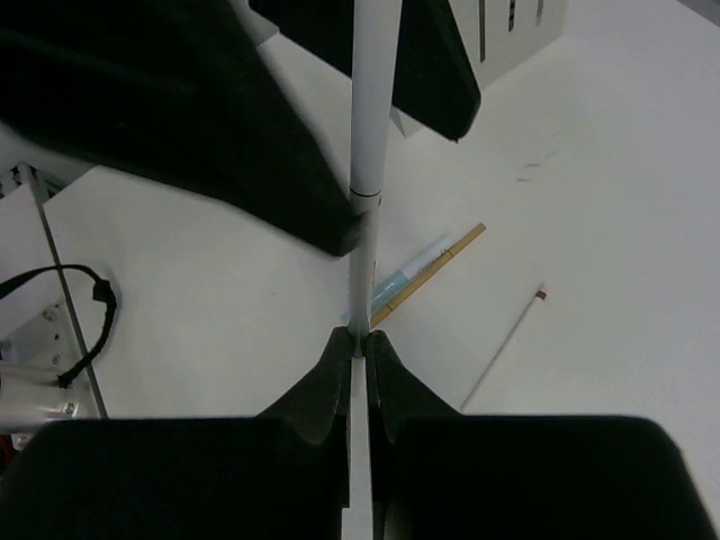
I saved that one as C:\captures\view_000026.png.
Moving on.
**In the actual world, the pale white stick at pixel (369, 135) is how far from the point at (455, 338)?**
31.6 centimeters

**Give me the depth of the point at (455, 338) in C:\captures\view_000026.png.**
37.7 centimeters

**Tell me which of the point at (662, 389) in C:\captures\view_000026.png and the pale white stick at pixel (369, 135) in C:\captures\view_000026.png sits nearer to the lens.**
the pale white stick at pixel (369, 135) in C:\captures\view_000026.png

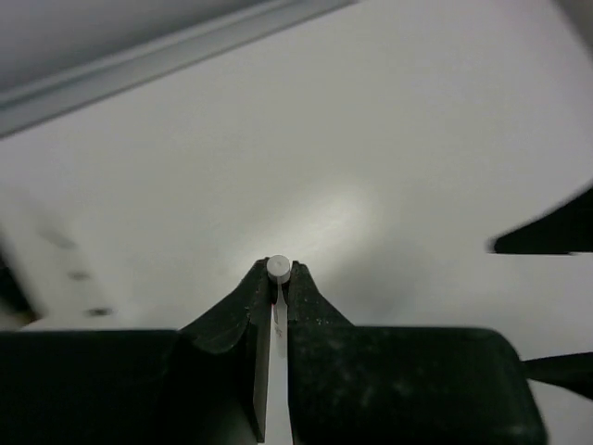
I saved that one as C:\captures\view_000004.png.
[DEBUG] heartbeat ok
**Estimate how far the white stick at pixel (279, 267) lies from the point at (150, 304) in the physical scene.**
25.9 centimeters

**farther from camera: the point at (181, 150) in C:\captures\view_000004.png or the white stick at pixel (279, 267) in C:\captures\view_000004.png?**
the point at (181, 150) in C:\captures\view_000004.png

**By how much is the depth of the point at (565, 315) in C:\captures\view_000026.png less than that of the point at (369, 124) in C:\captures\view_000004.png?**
9.6 centimeters

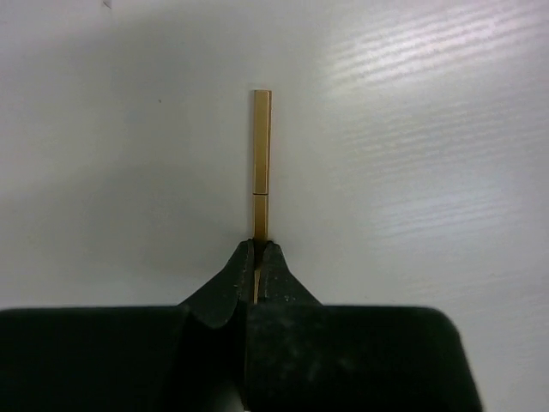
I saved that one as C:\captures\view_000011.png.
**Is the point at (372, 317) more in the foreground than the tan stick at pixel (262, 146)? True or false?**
true

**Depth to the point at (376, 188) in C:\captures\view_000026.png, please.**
8.7 centimeters

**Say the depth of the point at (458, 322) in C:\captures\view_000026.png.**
38.1 centimeters

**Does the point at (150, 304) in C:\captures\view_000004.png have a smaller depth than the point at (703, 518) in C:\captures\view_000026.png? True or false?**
false

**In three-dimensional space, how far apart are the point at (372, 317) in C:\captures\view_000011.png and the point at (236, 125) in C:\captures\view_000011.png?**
11.0 centimeters

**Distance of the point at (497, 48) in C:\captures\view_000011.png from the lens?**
11.8 centimeters

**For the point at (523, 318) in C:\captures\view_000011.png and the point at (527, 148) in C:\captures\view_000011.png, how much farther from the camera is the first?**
2.9 centimeters

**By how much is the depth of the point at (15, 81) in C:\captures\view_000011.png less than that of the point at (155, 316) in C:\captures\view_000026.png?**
33.3 centimeters

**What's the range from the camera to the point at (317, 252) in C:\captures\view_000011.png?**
15.0 centimeters

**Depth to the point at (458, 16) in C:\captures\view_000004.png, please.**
54.5 centimeters

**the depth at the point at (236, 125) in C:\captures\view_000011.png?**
13.1 centimeters

